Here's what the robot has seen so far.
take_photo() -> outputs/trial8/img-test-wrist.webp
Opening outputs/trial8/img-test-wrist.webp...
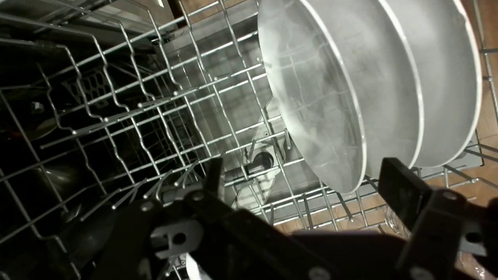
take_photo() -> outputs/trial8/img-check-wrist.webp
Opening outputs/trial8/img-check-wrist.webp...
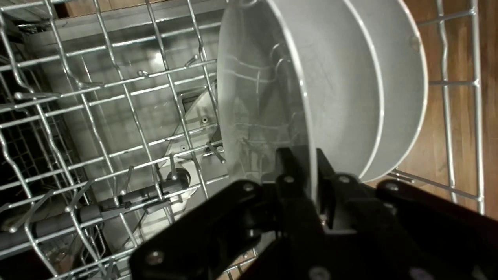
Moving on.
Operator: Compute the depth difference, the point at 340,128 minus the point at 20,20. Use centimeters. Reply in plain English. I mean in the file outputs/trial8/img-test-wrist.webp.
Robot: Close to -3.9 cm.
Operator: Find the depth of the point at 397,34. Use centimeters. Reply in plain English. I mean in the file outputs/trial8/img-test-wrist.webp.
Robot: Approximately 17.5 cm.
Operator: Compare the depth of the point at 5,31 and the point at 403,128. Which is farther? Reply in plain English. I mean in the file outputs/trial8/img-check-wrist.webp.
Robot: The farther one is the point at 5,31.
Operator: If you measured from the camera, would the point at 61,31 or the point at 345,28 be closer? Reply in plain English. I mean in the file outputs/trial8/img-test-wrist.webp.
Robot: It looks like the point at 345,28 is nearer.
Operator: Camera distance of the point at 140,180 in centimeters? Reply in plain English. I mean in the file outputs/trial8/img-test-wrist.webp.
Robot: 41.5 cm, roughly.
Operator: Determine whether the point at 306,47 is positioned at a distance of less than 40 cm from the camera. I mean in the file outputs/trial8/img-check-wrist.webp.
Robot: yes
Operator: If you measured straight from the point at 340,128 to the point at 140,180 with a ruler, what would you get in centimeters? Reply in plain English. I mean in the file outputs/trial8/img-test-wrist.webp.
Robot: I'd say 30.4 cm.
